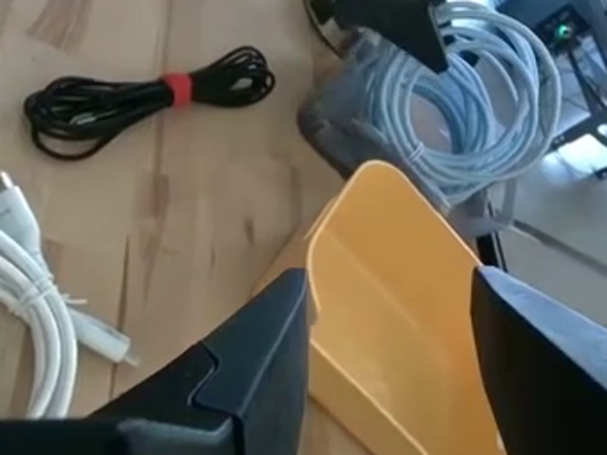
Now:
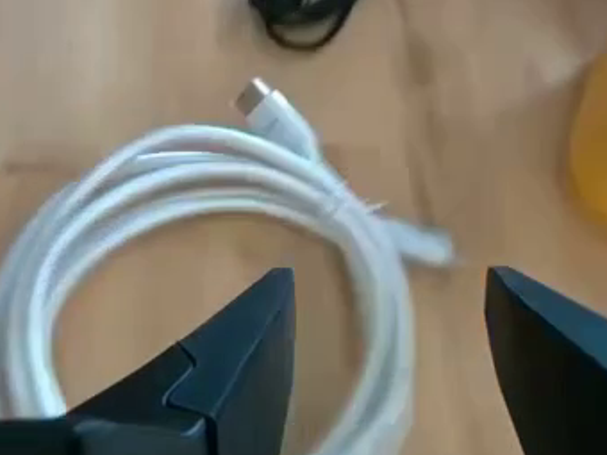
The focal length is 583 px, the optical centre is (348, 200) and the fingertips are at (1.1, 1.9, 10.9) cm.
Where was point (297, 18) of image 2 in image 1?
[62, 133]
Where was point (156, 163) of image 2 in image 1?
out of view
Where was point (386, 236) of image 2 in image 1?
[71, 326]
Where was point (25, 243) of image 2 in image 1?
out of view
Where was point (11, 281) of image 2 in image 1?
out of view
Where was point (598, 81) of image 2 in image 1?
[288, 247]
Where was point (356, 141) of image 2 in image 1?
[79, 244]
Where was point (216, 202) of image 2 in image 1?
out of view
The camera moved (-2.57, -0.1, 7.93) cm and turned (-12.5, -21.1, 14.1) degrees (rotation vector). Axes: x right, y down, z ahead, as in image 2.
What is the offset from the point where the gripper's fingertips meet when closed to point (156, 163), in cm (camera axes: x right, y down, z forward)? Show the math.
Same point in image 1: out of view, so can't triangulate
Estimated depth ~ 20.7 cm
Right of the camera = (x - centre x) * depth / focal length = (156 - 348) * 20.7 / 583 = -6.8 cm
Down from the camera = (y - centre y) * depth / focal length = (163 - 200) * 20.7 / 583 = -1.3 cm
From the fingertips = (right, down, depth) - fingertips = (-6.8, -1.3, 20.7) - (1.1, 1.9, 10.9) = (-7.9, -3.2, 9.8) cm
Between the fingers? no
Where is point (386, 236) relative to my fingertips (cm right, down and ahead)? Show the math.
Same point in image 1: (71, 326)
Lens distortion: small
Corrected for the turn = (71, 326) rotated by (12.5, 21.1, -14.1) degrees = (326, 223)
Shift in x = 326 - 386 = -60 px
Pixels from centre = 326 - 348 = -22 px
Depth = (focal length * move right - pixels from centre * move ahead) / shift = (583 * (-2.57) - (-22) * 7.93) / (-60) = (-1498.31 - (-174.46)) / (-60) = -1323.85 / (-60) = 22.1 cm
Right of the camera = (x - centre x) * depth / focal length = (386 - 348) * 22.1 / 583 = 1.4 cm
Down from the camera = (y - centre y) * depth / focal length = (236 - 200) * 22.1 / 583 = 1.4 cm
From the fingertips = (right, down, depth) - fingertips = (1.4, 1.4, 22.1) - (1.1, 1.9, 10.9) = (0.3, -0.5, 11.2) cm
Between the fingers? no
